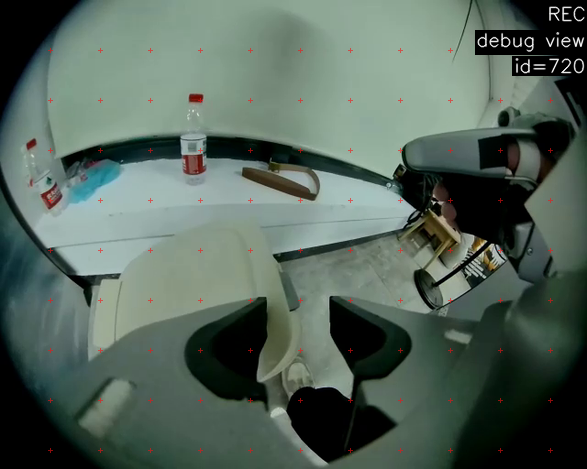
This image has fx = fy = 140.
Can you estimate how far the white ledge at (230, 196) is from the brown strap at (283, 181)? 174 mm.
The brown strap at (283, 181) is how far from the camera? 427 mm.
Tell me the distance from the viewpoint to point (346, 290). 691 mm.
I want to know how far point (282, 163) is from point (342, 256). 657 mm.
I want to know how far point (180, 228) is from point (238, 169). 281 mm.
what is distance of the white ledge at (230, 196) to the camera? 339 mm.
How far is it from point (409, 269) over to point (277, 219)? 1251 mm.
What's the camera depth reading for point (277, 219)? 427 mm.
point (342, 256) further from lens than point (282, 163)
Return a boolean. True
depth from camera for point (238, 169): 449 mm.
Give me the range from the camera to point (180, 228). 299 mm.
